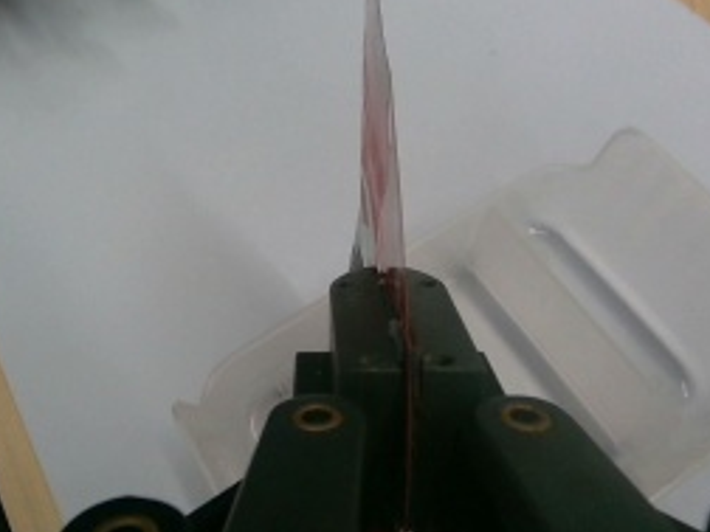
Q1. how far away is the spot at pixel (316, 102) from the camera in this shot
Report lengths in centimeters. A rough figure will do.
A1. approx. 42 cm

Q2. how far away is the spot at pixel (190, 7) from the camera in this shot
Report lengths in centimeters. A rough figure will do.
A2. approx. 46 cm

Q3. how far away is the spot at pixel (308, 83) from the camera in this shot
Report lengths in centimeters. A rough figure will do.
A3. approx. 42 cm

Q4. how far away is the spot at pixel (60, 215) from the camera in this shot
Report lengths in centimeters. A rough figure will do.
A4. approx. 39 cm

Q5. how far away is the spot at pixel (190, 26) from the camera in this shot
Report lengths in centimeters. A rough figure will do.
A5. approx. 45 cm

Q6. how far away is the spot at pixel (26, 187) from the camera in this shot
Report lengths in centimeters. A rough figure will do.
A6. approx. 40 cm

